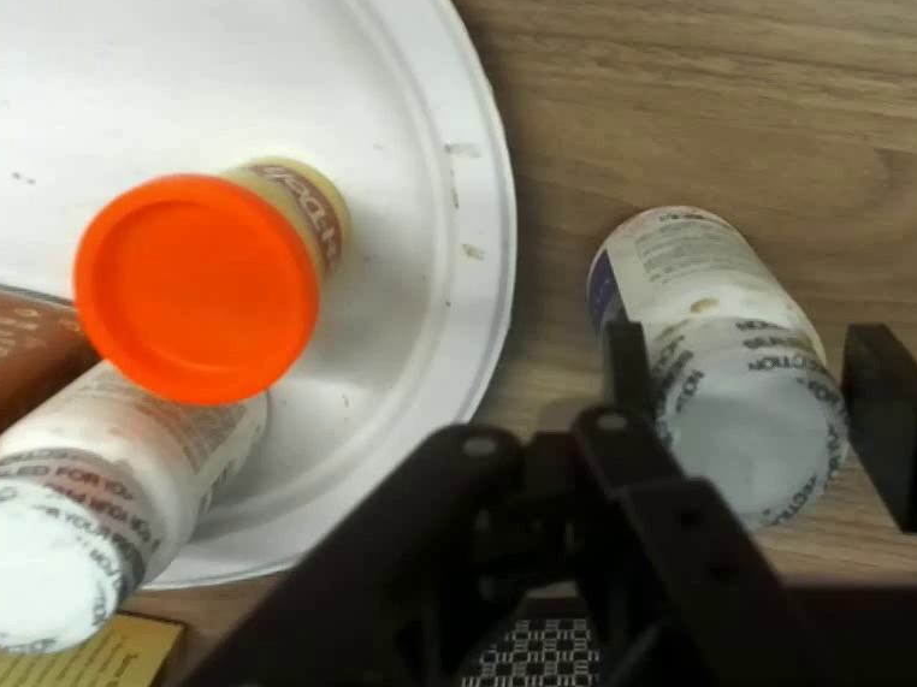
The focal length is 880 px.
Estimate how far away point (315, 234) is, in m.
0.208
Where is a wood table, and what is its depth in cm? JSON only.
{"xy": [898, 63], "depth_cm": 22.7}
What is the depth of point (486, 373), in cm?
23.3
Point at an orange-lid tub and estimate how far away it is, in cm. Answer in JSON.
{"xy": [205, 284], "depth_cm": 18.6}
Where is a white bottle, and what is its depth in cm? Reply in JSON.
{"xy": [713, 272], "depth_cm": 18.3}
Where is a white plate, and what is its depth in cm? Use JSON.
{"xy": [117, 39], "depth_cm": 22.5}
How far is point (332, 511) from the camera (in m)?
0.244
